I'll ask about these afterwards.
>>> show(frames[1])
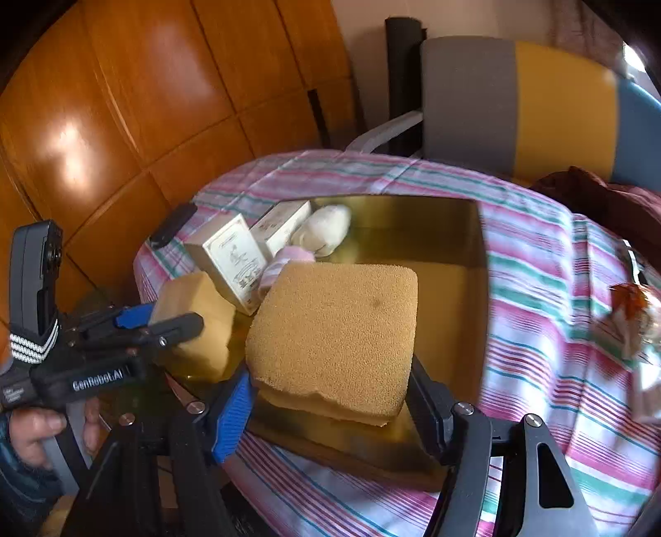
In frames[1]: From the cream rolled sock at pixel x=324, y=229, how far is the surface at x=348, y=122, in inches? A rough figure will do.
44 in
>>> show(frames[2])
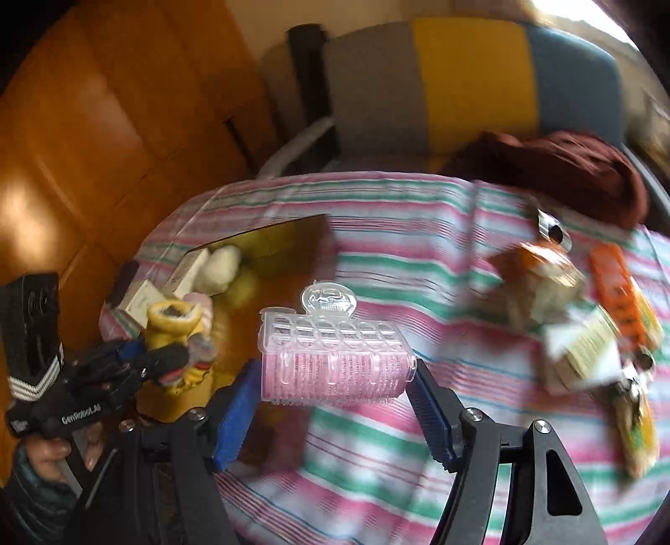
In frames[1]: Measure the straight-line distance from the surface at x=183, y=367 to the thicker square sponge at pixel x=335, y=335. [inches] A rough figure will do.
6 in
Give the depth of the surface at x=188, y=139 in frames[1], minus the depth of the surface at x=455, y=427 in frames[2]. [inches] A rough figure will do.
24 in
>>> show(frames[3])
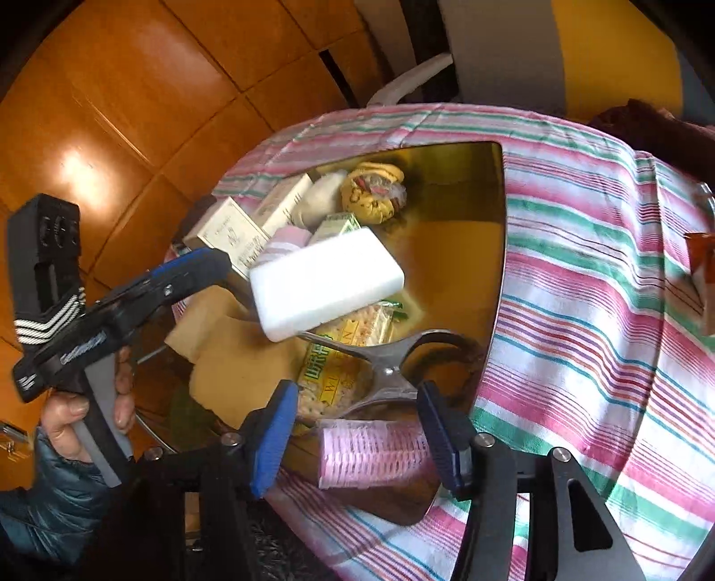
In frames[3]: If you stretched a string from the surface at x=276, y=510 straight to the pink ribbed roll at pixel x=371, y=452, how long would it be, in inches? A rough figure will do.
5 in
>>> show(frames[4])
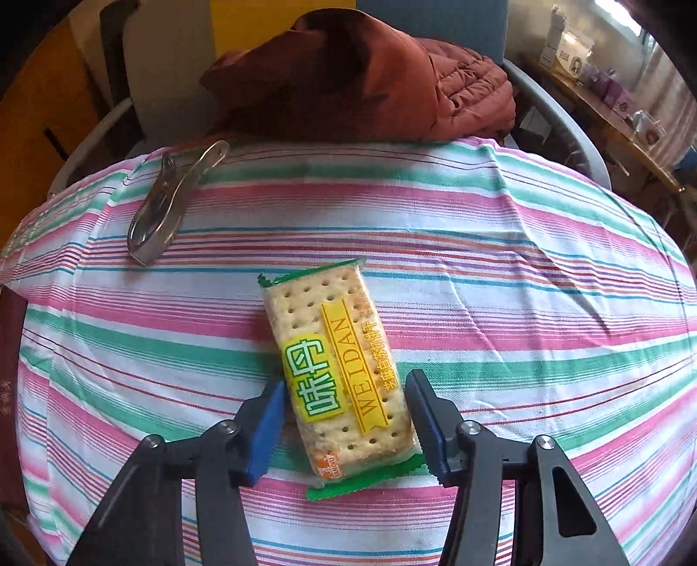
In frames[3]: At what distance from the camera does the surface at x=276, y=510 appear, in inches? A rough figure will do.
6 in
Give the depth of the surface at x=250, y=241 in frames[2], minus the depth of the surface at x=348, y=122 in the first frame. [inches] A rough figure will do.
-29 in
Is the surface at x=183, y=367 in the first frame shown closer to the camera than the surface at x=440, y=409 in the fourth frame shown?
no
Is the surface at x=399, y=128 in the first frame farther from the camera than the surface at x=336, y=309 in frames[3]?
yes
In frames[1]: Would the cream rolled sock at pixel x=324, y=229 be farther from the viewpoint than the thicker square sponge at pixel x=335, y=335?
yes
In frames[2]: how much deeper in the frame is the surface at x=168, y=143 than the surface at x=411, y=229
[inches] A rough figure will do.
17 in
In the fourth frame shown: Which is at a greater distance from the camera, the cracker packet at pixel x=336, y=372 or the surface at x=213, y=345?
the surface at x=213, y=345
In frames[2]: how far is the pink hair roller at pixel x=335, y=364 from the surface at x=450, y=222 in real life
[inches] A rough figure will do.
11 in
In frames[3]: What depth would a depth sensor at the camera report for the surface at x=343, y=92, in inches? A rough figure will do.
36 in
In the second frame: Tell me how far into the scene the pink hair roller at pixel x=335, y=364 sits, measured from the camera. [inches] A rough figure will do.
4 in
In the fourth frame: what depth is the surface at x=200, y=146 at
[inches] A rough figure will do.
8 in
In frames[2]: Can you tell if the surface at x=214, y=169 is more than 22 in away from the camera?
yes
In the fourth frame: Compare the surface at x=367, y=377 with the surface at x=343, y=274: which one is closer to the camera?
the surface at x=367, y=377
